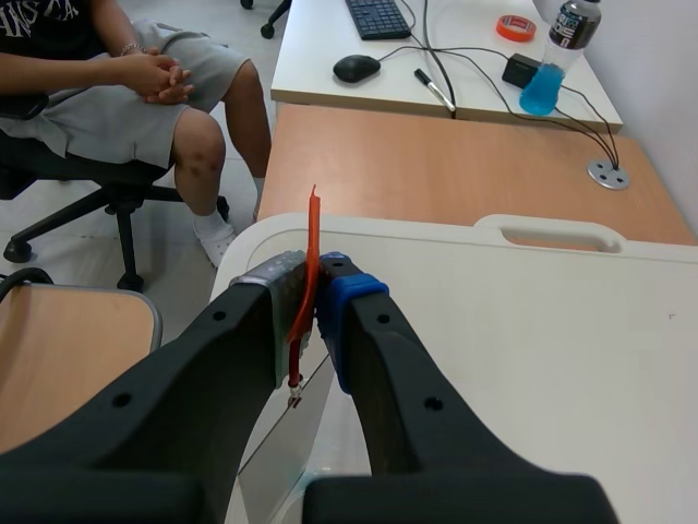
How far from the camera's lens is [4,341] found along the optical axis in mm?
478

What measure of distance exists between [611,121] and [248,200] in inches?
45.49

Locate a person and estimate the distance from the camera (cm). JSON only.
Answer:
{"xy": [130, 98], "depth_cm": 89.7}

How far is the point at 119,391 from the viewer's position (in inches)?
2.56

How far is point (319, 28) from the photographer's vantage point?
92.0 cm

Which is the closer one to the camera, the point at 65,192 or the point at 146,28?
the point at 146,28

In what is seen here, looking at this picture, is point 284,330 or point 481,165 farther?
point 481,165

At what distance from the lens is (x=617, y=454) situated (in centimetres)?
25.7

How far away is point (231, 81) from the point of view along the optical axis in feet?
3.492

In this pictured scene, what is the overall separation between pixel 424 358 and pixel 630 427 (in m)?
0.265

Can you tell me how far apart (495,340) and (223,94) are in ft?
3.359

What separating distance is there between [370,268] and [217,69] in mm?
941

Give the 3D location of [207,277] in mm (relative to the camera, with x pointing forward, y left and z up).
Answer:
(1392, 483, -59)

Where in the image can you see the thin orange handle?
(311, 234)

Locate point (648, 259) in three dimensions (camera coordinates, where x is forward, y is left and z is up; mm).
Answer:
(345, -240, 0)

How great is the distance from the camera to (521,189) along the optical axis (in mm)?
698

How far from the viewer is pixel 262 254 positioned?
1.042 feet

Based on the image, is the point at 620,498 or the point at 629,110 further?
the point at 629,110

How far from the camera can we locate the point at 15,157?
0.910 meters
